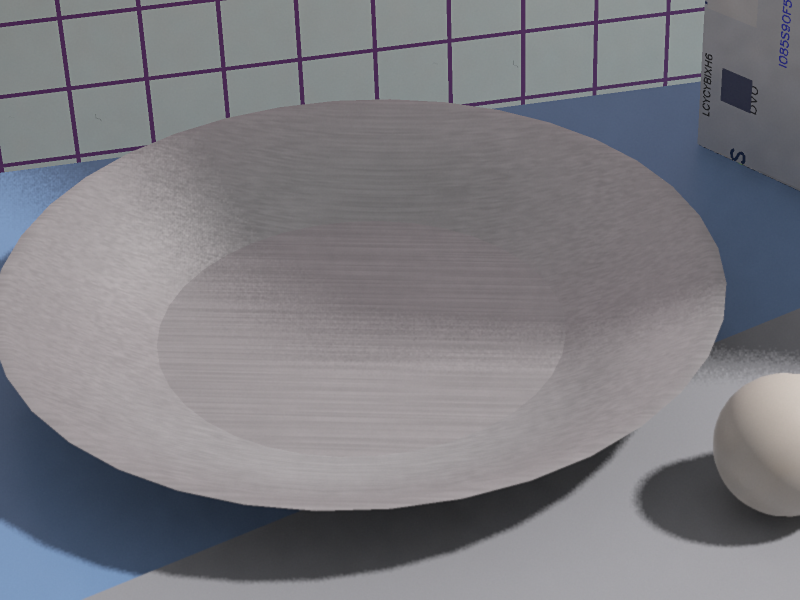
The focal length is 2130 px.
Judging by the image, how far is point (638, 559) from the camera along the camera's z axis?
51.5 centimetres

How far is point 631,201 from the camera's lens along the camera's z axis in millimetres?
616

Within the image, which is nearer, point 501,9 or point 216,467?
point 216,467

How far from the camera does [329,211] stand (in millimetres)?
640

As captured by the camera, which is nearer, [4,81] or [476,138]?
[476,138]

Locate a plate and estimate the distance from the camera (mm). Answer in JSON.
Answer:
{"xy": [359, 304], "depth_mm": 602}

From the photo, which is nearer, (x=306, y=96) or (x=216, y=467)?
(x=216, y=467)

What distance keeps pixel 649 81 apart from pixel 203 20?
20.3cm

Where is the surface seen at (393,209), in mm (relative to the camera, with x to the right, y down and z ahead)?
(-2, -27, 640)

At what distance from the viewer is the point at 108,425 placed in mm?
539

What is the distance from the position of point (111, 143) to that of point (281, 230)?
0.29 m

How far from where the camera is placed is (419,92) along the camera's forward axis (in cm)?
92.6

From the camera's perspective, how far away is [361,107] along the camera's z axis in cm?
66.0

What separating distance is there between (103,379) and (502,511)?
0.372 ft

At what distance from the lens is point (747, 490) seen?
1.681ft

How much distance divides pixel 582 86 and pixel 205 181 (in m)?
0.34

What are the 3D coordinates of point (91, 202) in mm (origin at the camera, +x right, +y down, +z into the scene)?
(-90, -28, 622)

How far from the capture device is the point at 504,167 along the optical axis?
0.64 m
